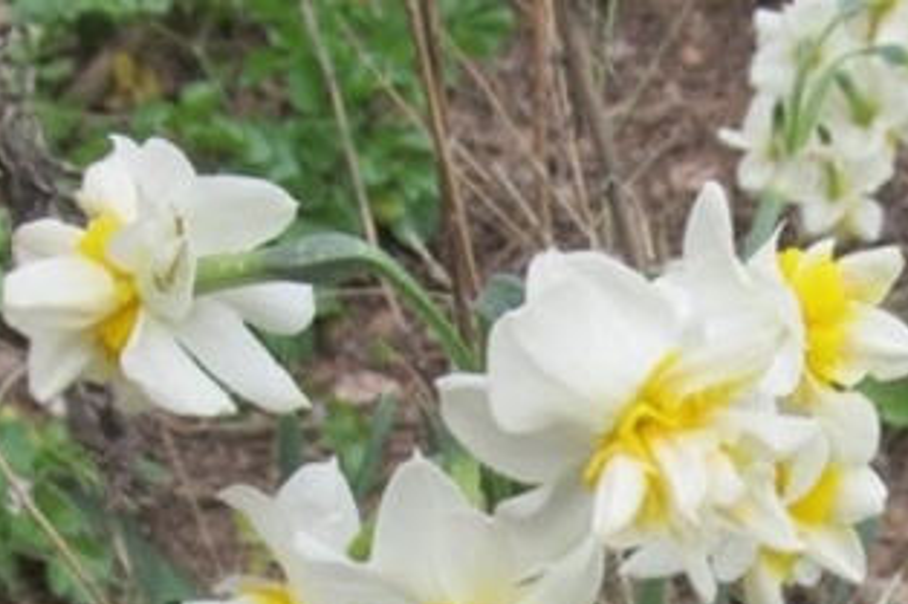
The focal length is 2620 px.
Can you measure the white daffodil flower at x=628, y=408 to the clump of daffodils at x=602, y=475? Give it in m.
0.011
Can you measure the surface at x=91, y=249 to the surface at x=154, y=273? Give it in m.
0.011
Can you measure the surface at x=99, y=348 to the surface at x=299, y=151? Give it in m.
0.434
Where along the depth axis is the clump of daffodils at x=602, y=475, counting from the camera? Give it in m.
0.388
